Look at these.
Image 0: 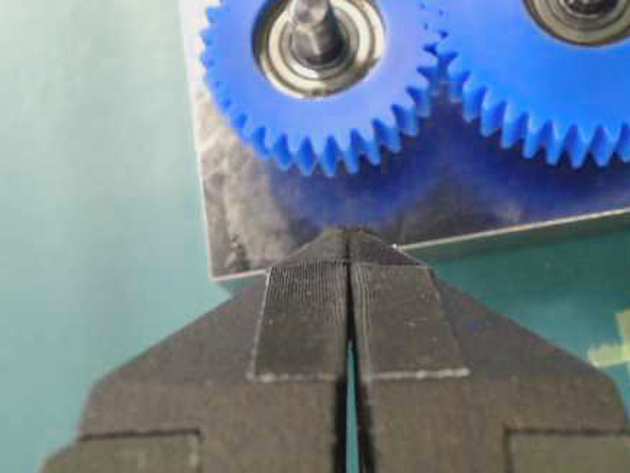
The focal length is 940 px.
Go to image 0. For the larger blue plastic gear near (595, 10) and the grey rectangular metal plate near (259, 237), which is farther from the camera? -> grey rectangular metal plate
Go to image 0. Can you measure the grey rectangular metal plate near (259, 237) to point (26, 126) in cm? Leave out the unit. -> 10.0
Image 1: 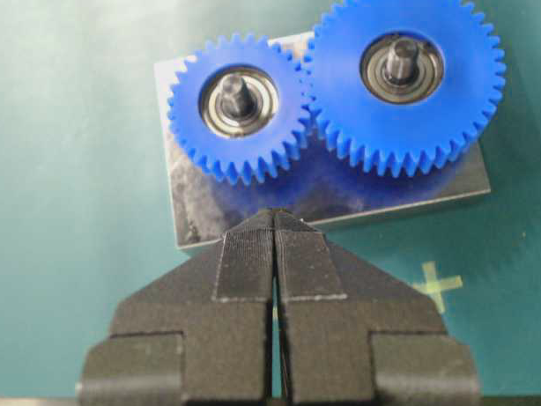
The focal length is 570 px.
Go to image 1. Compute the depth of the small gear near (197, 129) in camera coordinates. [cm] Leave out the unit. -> 23.9
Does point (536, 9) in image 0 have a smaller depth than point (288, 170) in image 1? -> yes
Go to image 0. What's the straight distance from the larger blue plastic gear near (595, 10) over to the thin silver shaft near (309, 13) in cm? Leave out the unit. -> 7.1
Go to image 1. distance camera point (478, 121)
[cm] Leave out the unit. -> 22.7
